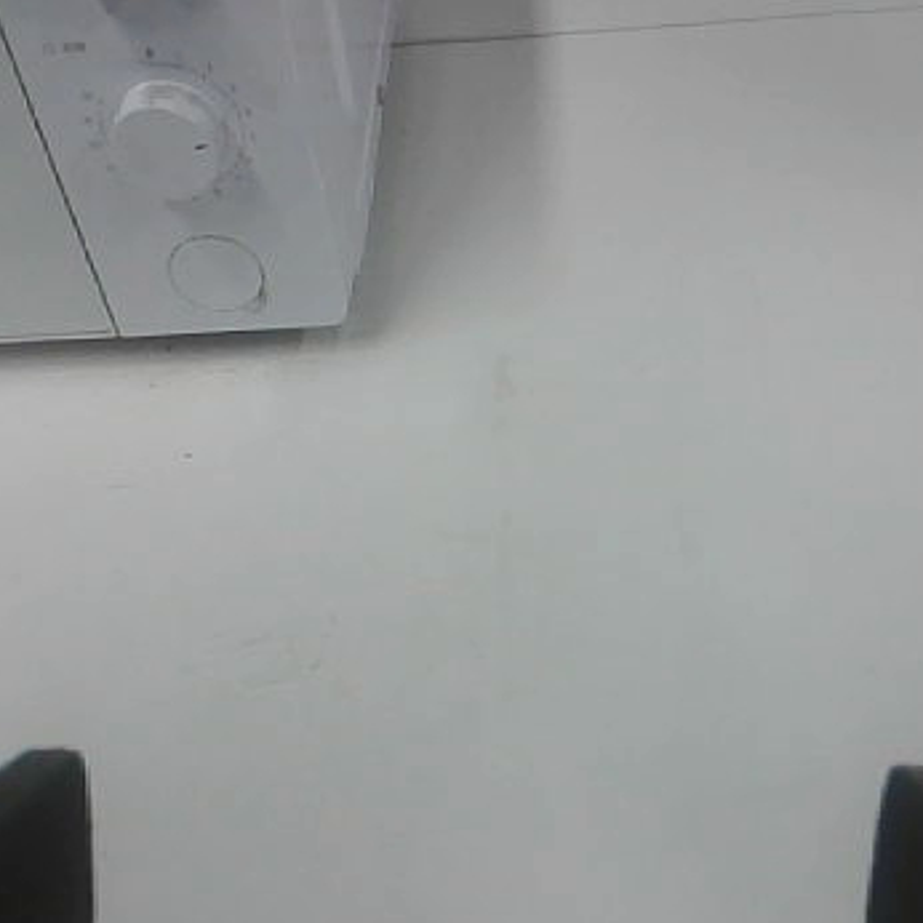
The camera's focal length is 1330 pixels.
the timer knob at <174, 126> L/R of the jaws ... left
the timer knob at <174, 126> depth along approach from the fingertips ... 34.8 cm
